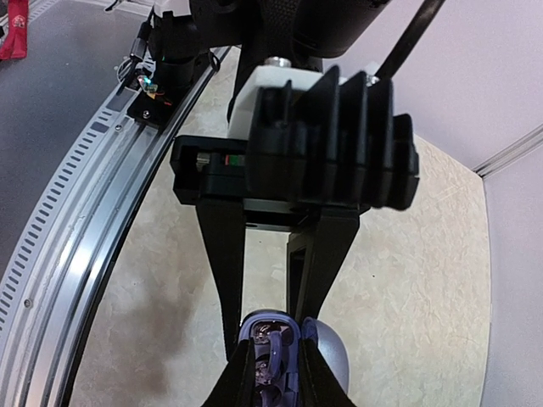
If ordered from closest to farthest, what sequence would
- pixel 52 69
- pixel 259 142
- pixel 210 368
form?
pixel 259 142
pixel 210 368
pixel 52 69

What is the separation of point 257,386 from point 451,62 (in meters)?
0.628

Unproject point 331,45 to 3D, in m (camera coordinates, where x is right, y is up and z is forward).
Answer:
(0.030, 0.079, 0.130)

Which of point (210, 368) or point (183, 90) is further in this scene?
point (183, 90)

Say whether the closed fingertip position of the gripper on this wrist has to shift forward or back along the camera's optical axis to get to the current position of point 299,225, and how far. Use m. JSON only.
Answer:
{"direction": "forward", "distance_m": 0.062}

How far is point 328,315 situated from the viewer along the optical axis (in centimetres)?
37.3

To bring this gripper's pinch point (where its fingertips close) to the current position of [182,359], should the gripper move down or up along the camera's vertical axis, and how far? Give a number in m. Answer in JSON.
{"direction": "down", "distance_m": 0.132}

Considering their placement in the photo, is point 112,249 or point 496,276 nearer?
point 112,249

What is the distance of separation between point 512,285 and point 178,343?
2.164 feet

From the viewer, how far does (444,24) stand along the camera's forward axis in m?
0.400

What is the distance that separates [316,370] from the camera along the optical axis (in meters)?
0.070

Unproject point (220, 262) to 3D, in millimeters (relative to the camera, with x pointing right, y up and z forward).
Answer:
(-22, -25, 119)

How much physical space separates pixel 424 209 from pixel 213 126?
41.6cm

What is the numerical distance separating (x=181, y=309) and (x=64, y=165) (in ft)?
0.843

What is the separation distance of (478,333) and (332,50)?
606 mm

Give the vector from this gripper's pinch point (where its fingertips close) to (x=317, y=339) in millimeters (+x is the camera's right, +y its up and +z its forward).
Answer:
(16, 0, 8)

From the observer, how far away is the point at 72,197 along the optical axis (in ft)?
1.055

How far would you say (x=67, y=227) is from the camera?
12.04 inches

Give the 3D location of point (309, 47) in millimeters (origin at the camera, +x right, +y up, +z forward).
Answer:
(19, 79, 133)

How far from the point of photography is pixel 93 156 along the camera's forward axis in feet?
1.156

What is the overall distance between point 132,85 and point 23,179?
232mm

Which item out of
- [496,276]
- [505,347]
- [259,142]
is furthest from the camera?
[496,276]

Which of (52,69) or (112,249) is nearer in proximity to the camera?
(112,249)

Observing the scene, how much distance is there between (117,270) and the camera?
1.020 feet

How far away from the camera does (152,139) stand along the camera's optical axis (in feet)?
1.285

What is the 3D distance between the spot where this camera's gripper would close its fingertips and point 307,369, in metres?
0.024

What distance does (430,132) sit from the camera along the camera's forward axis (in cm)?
64.3
